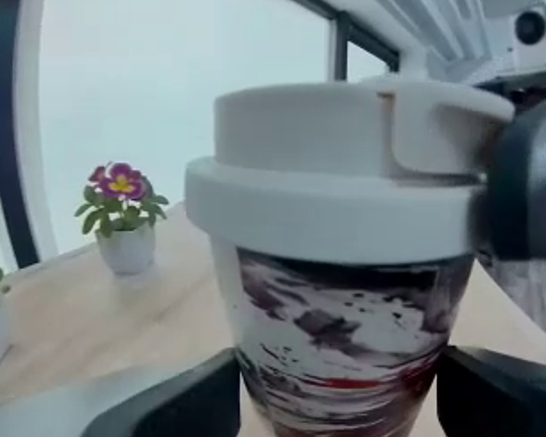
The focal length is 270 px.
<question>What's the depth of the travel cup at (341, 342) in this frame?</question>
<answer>Roughly 6.5 cm</answer>
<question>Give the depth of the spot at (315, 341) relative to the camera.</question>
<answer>Roughly 6.6 cm</answer>
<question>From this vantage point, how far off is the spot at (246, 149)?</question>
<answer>Roughly 6.4 cm</answer>
